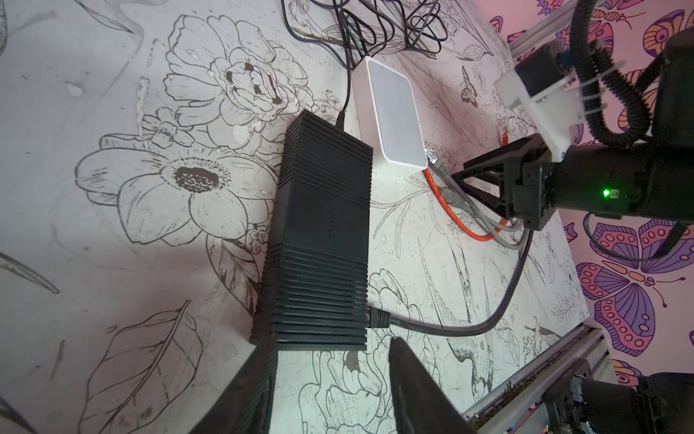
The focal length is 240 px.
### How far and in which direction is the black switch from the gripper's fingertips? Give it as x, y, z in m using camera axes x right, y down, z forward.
-0.006, -0.038, 0.060

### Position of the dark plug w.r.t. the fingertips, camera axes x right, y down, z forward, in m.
0.036, 0.026, 0.093

